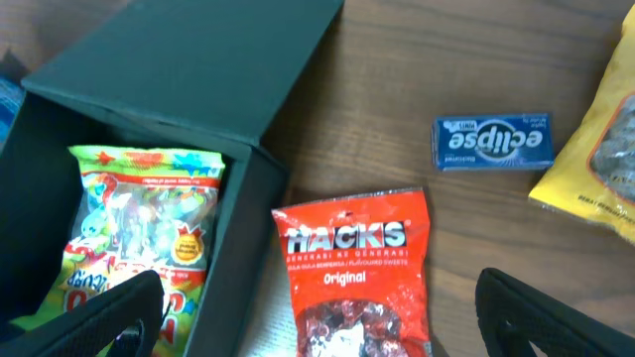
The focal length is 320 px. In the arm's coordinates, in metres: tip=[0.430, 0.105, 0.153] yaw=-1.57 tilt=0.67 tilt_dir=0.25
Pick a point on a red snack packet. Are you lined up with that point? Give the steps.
Red snack packet: at (353, 238)
Spot straight below the gripper: (351, 269)
Gap right in the picture ≈ 0.002 m
Gap up in the picture ≈ 0.021 m
Picture right, in the arm's axes = (cos(yaw), sin(yaw)) = (cos(-1.57), sin(-1.57)) = (0.001, -1.000)
Picture up, in the arm's axes = (-sin(yaw), cos(yaw)) = (1.000, 0.001)
Move = gap right × picture right + gap up × picture up = 0.002 × (0.001, -1.000) + 0.021 × (1.000, 0.001) = (0.021, -0.002) m
Goal = tip + move = (0.430, 0.105) + (0.021, -0.002) = (0.451, 0.103) m
Length of the move = √(0.021² + (-0.002)²) = 0.021 m
Lined up (within 0.02 m)? 0.021 ≥ 0.02, so no
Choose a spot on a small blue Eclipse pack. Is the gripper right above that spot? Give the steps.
Small blue Eclipse pack: at (501, 142)
Spot straight below the gripper: (351, 269)
Gap right in the picture ≈ 0.106 m
Gap up in the picture ≈ 0.087 m
Picture right, in the arm's axes = (cos(yaw), sin(yaw)) = (cos(-1.57), sin(-1.57)) = (0.001, -1.000)
Picture up, in the arm's axes = (-sin(yaw), cos(yaw)) = (1.000, 0.001)
Move = gap right × picture right + gap up × picture up = 0.106 × (0.001, -1.000) + 0.087 × (1.000, 0.001) = (0.087, -0.106) m
Goal = tip + move = (0.430, 0.105) + (0.087, -0.106) = (0.517, -0.001) m
Length of the move = √(0.087² + (-0.106)²) = 0.137 m
Lined up (within 0.02 m)? 0.137 ≥ 0.02, so no
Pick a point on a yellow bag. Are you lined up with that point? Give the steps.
Yellow bag: at (585, 187)
Spot straight below the gripper: (351, 269)
Gap right in the picture ≈ 0.155 m
Gap up in the picture ≈ 0.054 m
Picture right, in the arm's axes = (cos(yaw), sin(yaw)) = (cos(-1.57), sin(-1.57)) = (0.001, -1.000)
Picture up, in the arm's axes = (-sin(yaw), cos(yaw)) = (1.000, 0.001)
Move = gap right × picture right + gap up × picture up = 0.155 × (0.001, -1.000) + 0.054 × (1.000, 0.001) = (0.054, -0.155) m
Goal = tip + move = (0.430, 0.105) + (0.054, -0.155) = (0.484, -0.050) m
Length of the move = √(0.054² + (-0.155)²) = 0.164 m
Lined up (within 0.02 m)? 0.164 ≥ 0.02, so no
